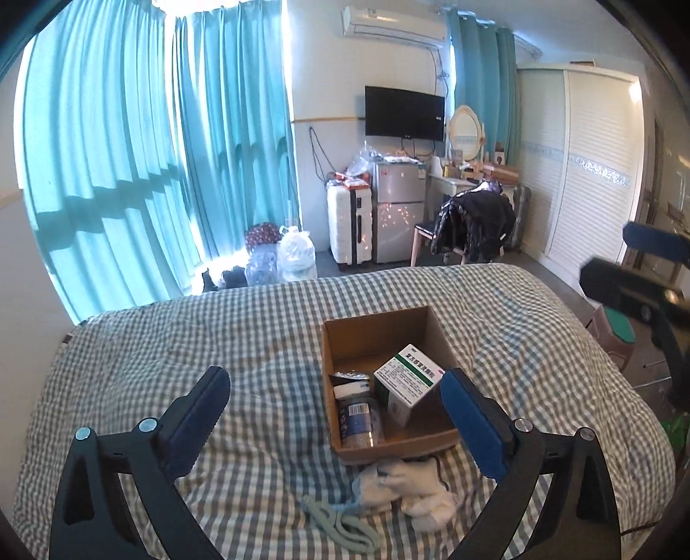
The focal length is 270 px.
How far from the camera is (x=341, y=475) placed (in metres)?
0.343

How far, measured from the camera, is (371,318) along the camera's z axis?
1.447 feet

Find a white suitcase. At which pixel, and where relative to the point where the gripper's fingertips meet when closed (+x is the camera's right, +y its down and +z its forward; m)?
(349, 223), offset (0.107, -0.554, 1.738)

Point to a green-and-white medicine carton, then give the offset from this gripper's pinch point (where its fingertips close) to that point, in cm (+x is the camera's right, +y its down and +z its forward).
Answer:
(406, 379), offset (10.0, 8.2, 22.2)

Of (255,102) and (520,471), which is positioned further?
(255,102)

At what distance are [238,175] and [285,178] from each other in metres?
0.409

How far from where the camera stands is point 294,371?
479 mm

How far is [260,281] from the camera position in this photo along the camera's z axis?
1879mm

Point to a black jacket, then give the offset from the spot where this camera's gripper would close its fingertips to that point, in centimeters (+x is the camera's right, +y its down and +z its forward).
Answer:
(470, 228), offset (71.6, -39.1, 111.5)

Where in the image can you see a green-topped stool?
(616, 331)

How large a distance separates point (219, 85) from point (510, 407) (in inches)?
99.46

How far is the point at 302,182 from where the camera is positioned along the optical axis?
204.6 cm

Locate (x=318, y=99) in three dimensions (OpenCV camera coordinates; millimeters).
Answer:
(-126, -1536, 1667)

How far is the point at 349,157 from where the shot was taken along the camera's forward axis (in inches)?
77.52

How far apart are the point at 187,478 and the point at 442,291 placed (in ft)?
2.193

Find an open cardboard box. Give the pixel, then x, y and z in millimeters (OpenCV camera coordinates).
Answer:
[424,442], at (110, 179, 277)

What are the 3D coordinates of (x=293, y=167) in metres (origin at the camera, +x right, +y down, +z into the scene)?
(-0.338, -1.055, 1.987)

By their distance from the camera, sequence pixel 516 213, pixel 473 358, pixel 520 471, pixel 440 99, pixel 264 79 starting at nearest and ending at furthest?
pixel 520 471
pixel 473 358
pixel 264 79
pixel 440 99
pixel 516 213

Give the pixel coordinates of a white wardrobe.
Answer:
(591, 164)

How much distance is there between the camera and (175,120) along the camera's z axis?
1478mm

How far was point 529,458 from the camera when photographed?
0.049m

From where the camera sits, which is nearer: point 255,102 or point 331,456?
point 331,456

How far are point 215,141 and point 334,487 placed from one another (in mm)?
2337
